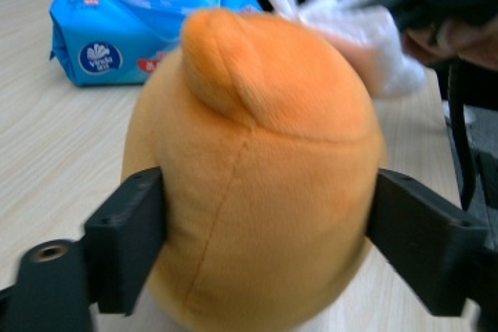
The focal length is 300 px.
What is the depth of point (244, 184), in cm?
7.4
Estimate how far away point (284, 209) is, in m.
0.076
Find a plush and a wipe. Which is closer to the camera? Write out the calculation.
Plush: pixel (256, 127), depth ~ 7.3 cm
Wipe: pixel (357, 28), depth ~ 11.3 cm
Depths: 7.3 < 11.3
Closer: plush
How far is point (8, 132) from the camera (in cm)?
23.7
